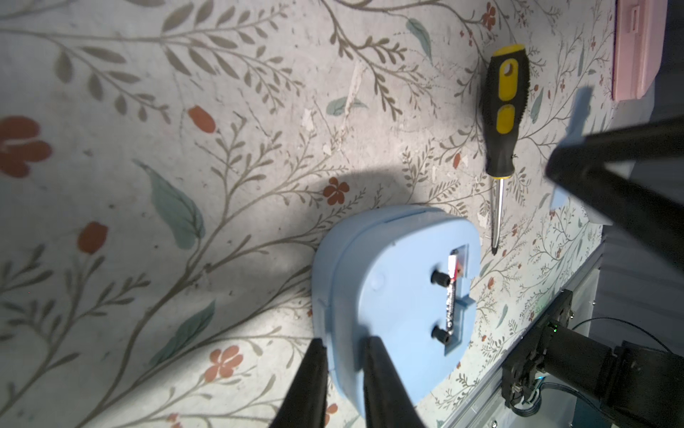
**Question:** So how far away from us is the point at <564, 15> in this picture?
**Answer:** About 8.7 inches from the camera.

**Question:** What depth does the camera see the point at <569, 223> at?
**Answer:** 12.9 inches or so.

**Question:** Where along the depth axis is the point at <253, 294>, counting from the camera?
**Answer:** It's roughly 4.1 inches from the lens.

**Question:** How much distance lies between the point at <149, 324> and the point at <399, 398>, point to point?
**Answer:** I get 3.4 inches.

